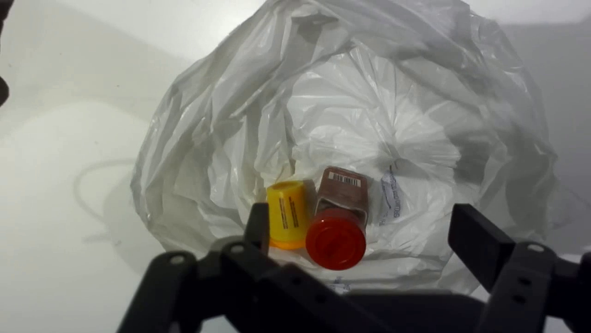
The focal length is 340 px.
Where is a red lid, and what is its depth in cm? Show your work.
Position in the image: (335, 237)
Edges: (335, 208), (335, 269)
Size in pixels = 269 - 208 = 61 px
Physical size ≈ 4.5 cm
Distance from the camera = focal length · physical size / size in pixels = 340 · 4.5 / 61 = 25.1 cm
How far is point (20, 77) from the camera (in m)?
0.365
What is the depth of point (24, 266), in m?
0.472
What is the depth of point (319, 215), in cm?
24.9
